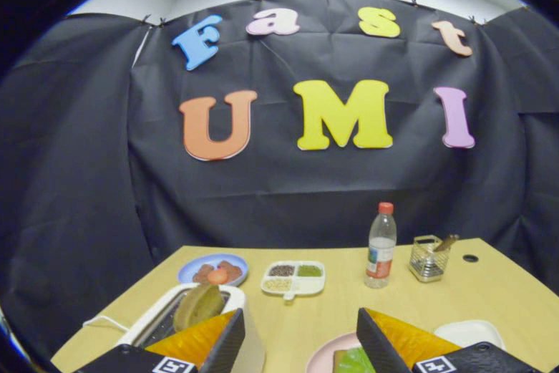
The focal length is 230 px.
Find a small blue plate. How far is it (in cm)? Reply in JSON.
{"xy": [210, 260], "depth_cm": 63.1}
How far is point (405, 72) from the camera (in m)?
0.704
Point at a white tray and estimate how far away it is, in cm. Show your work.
Position in the image: (303, 285)
Opposite edges: (261, 280), (325, 280)
Size in pixels = 325 - 261 = 64 px
Physical size ≈ 15.6 cm
Depth = focal length · physical size / size in pixels = 230 · 15.6 / 64 = 56.1 cm
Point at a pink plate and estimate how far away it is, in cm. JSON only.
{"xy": [318, 371], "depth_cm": 26.5}
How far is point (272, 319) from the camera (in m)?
0.413
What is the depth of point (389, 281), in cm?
54.0
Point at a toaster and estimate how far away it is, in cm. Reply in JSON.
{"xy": [153, 328], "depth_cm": 16.5}
